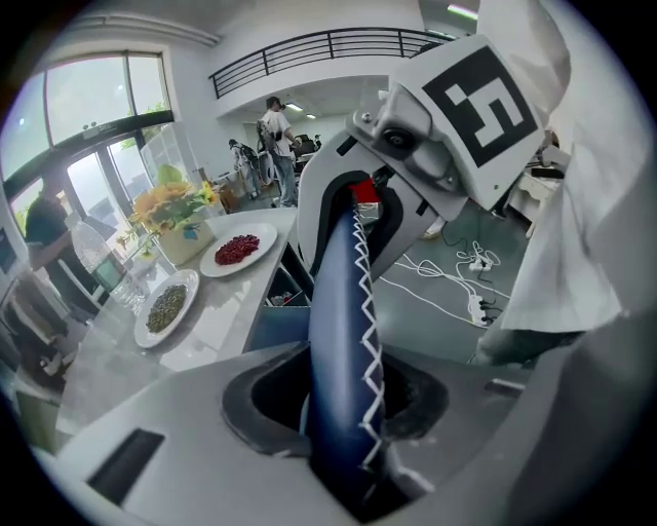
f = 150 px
As far as I can tell, point (392, 127) is six centimetres from the camera.
In the real scene, point (270, 205) and point (359, 291) are separated by three hundred eighteen centimetres, point to point.
The camera sees point (395, 333) at a depth of eighty-six centimetres.
From the lens, point (284, 213) is about thirty-six centimetres away.
